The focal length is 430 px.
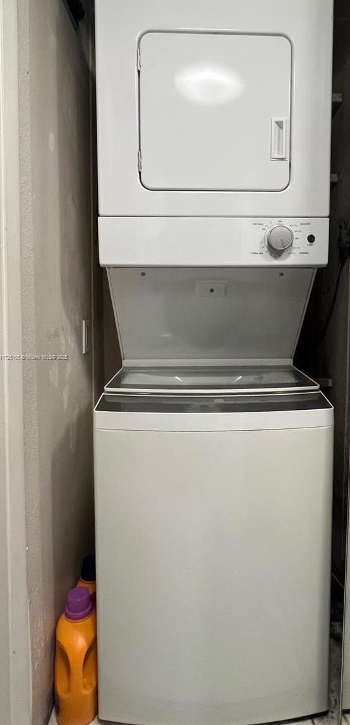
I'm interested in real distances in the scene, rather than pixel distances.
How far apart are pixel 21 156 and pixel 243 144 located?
0.56 metres

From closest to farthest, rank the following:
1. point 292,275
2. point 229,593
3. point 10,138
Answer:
point 10,138 < point 229,593 < point 292,275

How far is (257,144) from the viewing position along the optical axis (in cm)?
111

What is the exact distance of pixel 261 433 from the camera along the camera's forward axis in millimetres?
1031

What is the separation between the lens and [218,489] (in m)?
1.03

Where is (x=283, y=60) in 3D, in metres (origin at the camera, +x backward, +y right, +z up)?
(-1.09, 0.28, 0.78)

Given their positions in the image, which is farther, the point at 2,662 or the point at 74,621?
the point at 74,621

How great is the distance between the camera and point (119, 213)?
3.68ft

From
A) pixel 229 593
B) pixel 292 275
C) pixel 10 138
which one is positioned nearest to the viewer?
pixel 10 138

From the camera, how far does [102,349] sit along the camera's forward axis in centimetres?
182

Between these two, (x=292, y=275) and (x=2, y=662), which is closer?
(x=2, y=662)

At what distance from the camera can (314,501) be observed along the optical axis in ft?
3.49

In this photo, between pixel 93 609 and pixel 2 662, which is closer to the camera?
pixel 2 662

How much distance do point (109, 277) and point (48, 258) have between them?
0.61ft

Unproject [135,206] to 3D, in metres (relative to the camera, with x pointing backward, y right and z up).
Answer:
(-1.12, -0.10, 0.41)

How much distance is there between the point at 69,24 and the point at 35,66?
0.45 metres

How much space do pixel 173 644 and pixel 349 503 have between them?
0.57 meters

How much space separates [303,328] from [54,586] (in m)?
1.31

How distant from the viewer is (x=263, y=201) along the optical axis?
3.68 feet

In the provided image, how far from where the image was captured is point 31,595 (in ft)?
3.38

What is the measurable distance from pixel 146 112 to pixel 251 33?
33 cm

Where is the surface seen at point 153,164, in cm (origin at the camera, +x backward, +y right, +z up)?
(-111, -6, 52)

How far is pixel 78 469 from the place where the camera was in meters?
1.50
